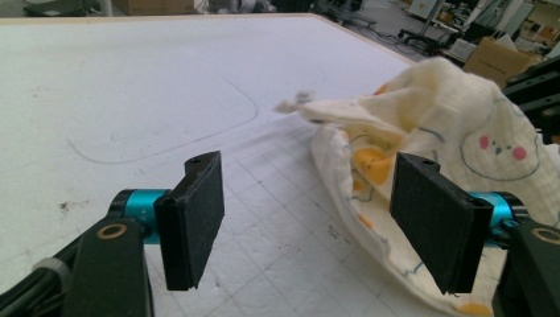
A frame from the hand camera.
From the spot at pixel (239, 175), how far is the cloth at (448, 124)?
About 12.7 cm apart.
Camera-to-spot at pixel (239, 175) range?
About 19.2 cm from the camera.
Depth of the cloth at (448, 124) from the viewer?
Estimated at 15.4 cm.
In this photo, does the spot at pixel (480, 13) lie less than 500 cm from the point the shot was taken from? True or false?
true
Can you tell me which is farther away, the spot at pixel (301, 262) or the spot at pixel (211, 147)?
The spot at pixel (211, 147) is deeper.
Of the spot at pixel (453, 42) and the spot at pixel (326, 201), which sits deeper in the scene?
Farther: the spot at pixel (453, 42)
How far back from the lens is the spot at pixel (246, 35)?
39.9 cm.
